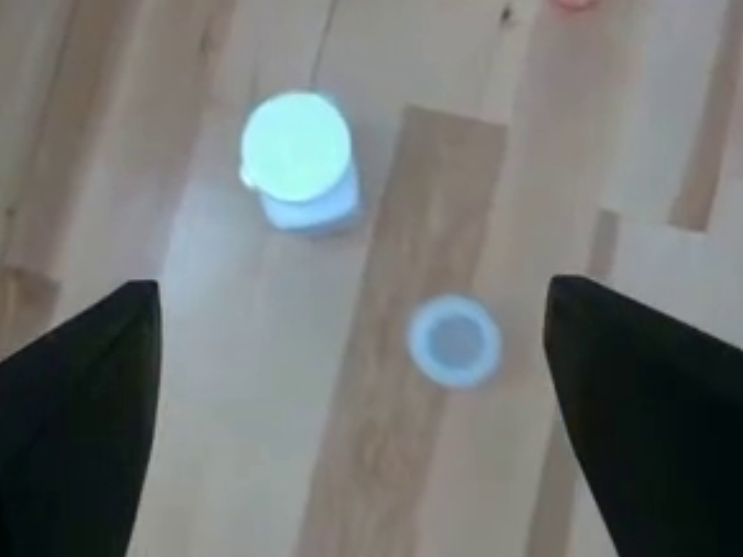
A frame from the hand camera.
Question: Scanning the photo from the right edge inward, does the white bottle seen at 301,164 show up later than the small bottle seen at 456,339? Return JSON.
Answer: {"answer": "yes"}

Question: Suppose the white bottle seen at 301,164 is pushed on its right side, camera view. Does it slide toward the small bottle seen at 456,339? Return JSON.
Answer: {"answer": "no"}

